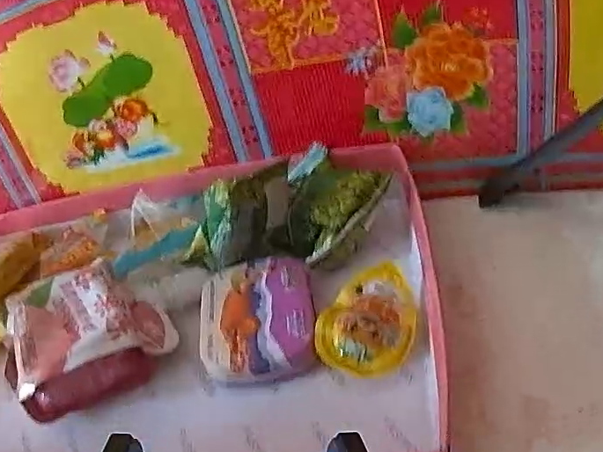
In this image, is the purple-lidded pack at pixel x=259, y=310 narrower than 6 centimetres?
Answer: Yes
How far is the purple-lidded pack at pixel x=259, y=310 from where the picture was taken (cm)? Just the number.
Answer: 21.9
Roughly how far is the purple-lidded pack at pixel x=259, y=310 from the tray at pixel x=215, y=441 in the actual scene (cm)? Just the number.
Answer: 5.5
